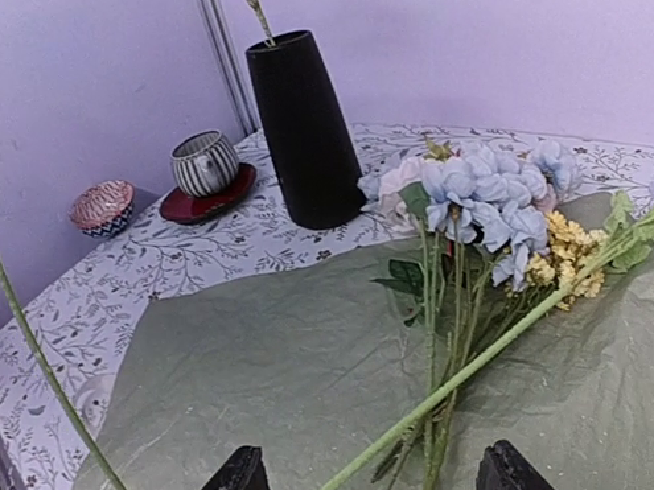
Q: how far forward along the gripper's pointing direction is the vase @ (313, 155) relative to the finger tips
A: ~39.1 cm
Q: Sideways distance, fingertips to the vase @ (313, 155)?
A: left by 5.4 cm
